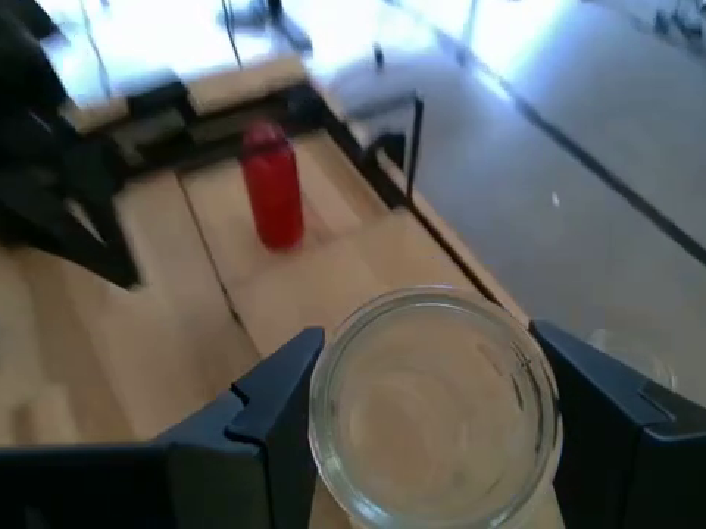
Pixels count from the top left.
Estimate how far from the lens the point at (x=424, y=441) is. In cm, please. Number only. 9.1
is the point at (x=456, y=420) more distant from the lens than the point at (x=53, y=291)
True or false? False
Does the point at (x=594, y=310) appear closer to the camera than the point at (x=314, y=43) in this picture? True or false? True
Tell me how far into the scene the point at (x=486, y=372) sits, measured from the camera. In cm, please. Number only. 9.4
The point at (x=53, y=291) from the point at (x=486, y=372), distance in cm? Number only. 51.2
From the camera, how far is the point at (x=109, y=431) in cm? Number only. 40.7
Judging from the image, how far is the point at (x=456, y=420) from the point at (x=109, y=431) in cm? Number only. 40.1
